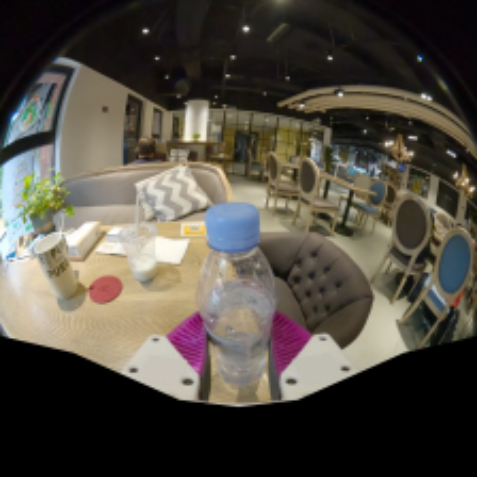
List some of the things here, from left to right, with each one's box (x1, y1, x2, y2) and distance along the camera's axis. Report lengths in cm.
gray sofa: [64, 162, 232, 230]; 129.9 cm
red round coaster: [89, 277, 121, 302]; 32.2 cm
clear plastic cup: [119, 221, 158, 281]; 31.9 cm
chevron pillow: [141, 166, 213, 221]; 120.6 cm
white paper sheet: [155, 236, 190, 264]; 48.9 cm
blue upholstered chair: [247, 149, 264, 181]; 610.6 cm
brown tufted armchair: [260, 232, 375, 347]; 63.2 cm
gray upholstered chair: [266, 153, 298, 213]; 276.7 cm
gray upholstered chair: [292, 158, 341, 234]; 209.2 cm
green potted plant: [324, 147, 334, 172]; 535.1 cm
blue upholstered chair: [351, 181, 388, 232]; 240.8 cm

